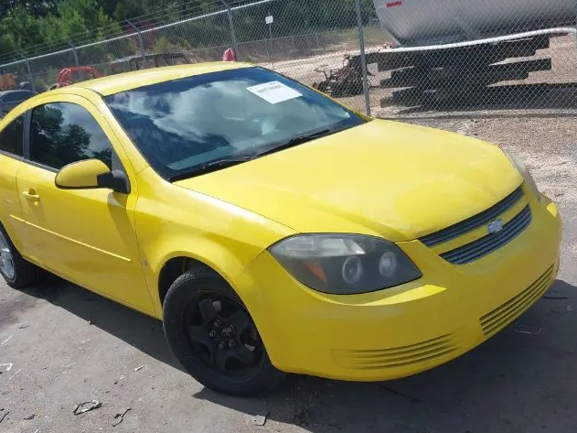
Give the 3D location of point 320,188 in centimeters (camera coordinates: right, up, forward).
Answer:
(15, 13, 314)

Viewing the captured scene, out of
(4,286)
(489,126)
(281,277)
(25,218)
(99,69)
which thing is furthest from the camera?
(99,69)

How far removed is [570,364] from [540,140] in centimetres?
526

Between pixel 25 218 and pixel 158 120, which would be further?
pixel 25 218

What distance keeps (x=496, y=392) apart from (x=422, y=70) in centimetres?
974

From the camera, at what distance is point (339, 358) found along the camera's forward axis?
2.83 metres

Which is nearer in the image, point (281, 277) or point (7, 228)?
point (281, 277)

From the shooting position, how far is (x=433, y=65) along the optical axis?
1201 centimetres

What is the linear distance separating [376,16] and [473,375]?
33.7 feet

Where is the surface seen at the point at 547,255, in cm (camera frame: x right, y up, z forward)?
(123, -19, 326)

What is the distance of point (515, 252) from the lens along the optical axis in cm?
305

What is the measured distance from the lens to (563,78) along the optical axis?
13235mm

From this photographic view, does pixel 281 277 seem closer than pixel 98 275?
Yes

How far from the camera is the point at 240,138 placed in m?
3.79

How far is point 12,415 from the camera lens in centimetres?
358

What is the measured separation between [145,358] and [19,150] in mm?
1847

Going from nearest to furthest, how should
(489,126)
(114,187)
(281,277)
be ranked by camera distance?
(281,277)
(114,187)
(489,126)

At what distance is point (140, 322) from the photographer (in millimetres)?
4489

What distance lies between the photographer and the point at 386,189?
3.09 meters

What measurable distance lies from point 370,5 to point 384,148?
33.7ft

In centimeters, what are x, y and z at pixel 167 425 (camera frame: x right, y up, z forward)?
(-60, -103, 327)

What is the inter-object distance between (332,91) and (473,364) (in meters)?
12.5

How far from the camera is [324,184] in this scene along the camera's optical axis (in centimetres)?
317
